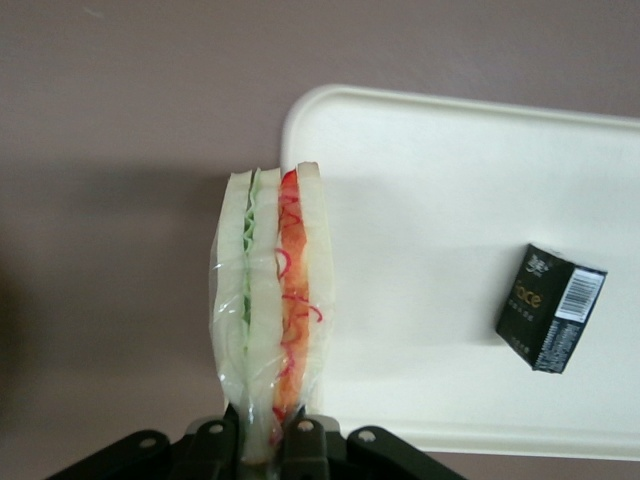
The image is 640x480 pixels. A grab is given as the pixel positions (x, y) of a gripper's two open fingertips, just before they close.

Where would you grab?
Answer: [[514, 358], [568, 244]]

